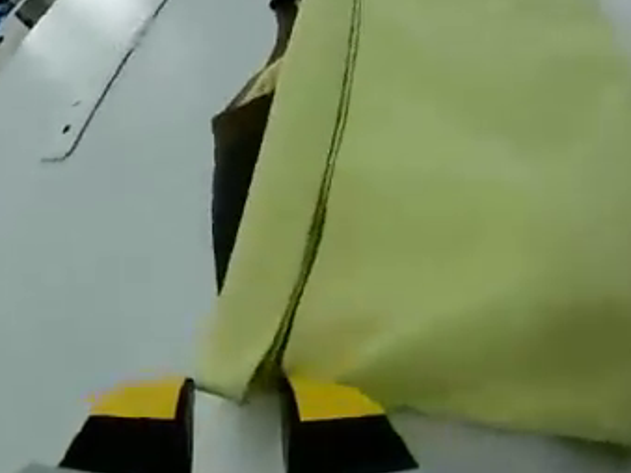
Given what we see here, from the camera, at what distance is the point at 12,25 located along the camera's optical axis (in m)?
1.477

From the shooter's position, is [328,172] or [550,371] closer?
[550,371]

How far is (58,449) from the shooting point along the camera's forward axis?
0.489 feet

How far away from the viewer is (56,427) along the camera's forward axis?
0.155 meters

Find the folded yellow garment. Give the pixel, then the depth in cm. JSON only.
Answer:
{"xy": [475, 168], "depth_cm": 13.5}

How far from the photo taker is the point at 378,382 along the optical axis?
0.384 ft

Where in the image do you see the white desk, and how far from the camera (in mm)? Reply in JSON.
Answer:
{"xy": [45, 300], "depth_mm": 201}

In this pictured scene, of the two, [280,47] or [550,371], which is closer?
[550,371]

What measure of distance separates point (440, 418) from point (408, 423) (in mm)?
10

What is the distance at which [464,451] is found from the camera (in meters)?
0.103

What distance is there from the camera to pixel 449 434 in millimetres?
106

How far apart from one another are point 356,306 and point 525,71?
129 millimetres

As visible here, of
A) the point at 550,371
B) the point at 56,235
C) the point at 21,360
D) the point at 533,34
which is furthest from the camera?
the point at 56,235

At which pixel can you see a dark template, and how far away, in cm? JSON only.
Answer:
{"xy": [228, 177], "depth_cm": 17.8}

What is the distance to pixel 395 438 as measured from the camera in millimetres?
85

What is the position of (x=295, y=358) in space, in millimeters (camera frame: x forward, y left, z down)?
(126, 6, 40)

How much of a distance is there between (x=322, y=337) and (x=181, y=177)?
12.5 centimetres

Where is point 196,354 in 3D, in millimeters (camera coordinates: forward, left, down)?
(151, 47, 49)

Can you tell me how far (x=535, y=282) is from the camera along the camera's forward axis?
0.113m

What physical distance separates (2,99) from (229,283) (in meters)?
0.624
